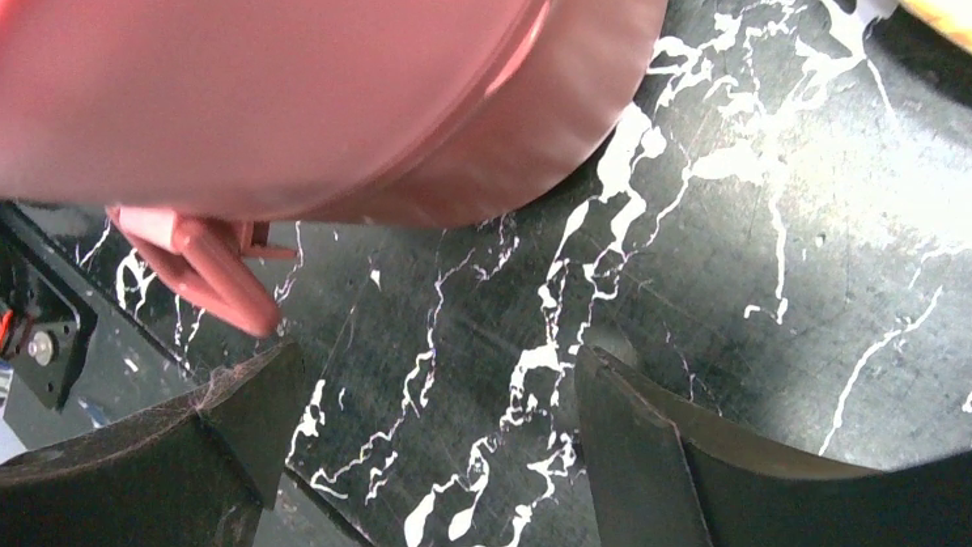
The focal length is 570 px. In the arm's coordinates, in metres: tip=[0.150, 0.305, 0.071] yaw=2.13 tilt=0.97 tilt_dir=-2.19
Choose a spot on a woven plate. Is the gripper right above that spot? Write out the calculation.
Woven plate: pixel (962, 0)
Going straight down, the gripper lands at: (518, 339)
Gap right in the image ≈ 0.115 m
Gap up in the image ≈ 0.080 m
Image right, in the arm's axes = (cos(yaw), sin(yaw)) = (cos(2.13), sin(2.13)) = (-0.531, 0.848)
Image up, in the arm's axes = (-sin(yaw), cos(yaw)) = (-0.848, -0.531)
Move = gap right · image right + gap up · image up = 0.115 · (-0.531, 0.848) + 0.080 · (-0.848, -0.531) = (-0.129, 0.055) m
Target = tip + move = (0.150, 0.305) + (-0.129, 0.055) = (0.021, 0.360) m
Distance to move = √((-0.129)² + 0.055²) = 0.140 m
Lined up (within 0.02 m)? 0.140 ≥ 0.02, so no
